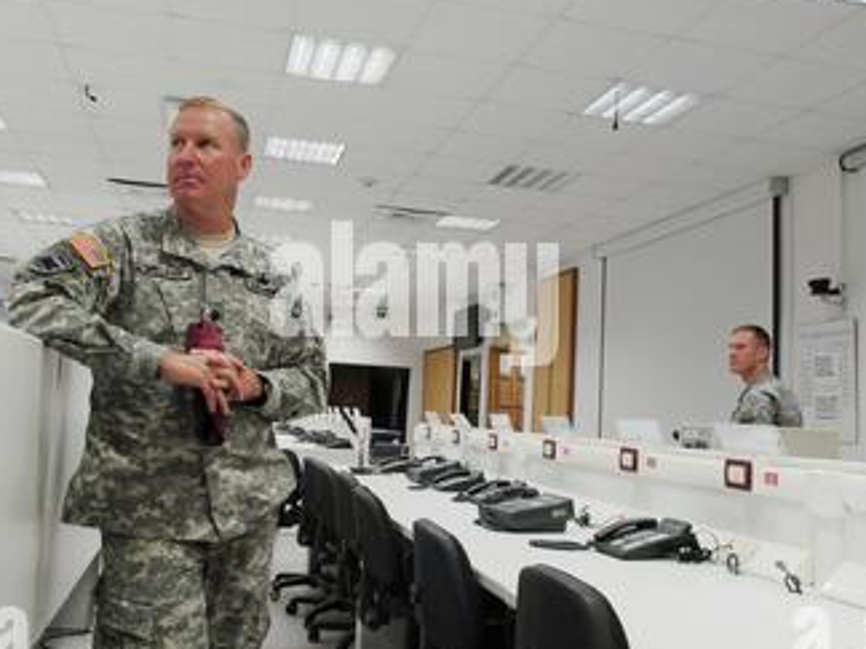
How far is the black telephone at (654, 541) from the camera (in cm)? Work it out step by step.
Opposite edges: (593, 542), (698, 541)
Physical size across the view ≈ 26.1 cm
Size in pixels = √((698 - 593)² + (542 - 541)²) = 105 px
Focal length ≈ 800 px
Depth = focal length × physical size / size in pixels = 800 × 26.1 / 105 = 198.9 cm
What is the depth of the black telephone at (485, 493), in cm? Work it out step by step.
Opposite edges: (454, 502), (512, 481)
Physical size across the view ≈ 24.7 cm
Size in pixels = √((512 - 454)² + (502 - 481)²) = 62 px
Depth = focal length × physical size / size in pixels = 800 × 24.7 / 62 = 318.7 cm
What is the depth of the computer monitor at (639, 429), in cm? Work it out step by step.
Opposite edges: (615, 431), (662, 431)
Physical size across the view ≈ 18.3 cm
Size in pixels = 662 - 615 = 47 px
Depth = focal length × physical size / size in pixels = 800 × 18.3 / 47 = 311.5 cm
